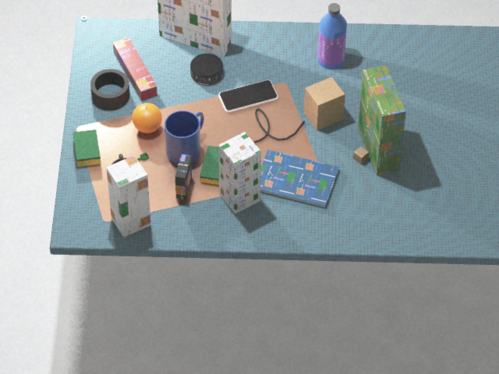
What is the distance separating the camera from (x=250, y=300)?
4.959m

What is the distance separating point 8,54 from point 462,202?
185.6cm

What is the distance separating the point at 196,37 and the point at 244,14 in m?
1.121

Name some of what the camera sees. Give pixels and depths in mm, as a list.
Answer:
- box (381, 119): 4146 mm

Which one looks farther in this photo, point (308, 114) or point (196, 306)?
point (196, 306)

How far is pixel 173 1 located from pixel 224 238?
0.669 metres

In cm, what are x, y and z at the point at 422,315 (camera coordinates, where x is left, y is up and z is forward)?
(-48.6, -36.1, 493.1)

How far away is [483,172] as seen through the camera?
431.9 centimetres

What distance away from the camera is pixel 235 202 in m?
4.201

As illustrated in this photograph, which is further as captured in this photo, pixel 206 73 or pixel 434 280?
pixel 434 280

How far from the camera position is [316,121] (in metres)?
4.377

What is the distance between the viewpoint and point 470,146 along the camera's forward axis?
14.338ft

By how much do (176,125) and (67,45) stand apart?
1.310 meters

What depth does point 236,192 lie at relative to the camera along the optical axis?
417.2 centimetres

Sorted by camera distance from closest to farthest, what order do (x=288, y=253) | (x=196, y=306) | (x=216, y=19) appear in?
(x=288, y=253) < (x=216, y=19) < (x=196, y=306)

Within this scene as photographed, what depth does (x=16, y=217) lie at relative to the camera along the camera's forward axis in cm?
513.5

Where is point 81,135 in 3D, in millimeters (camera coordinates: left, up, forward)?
(417, 127, 4348)

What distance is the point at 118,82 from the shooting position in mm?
4479
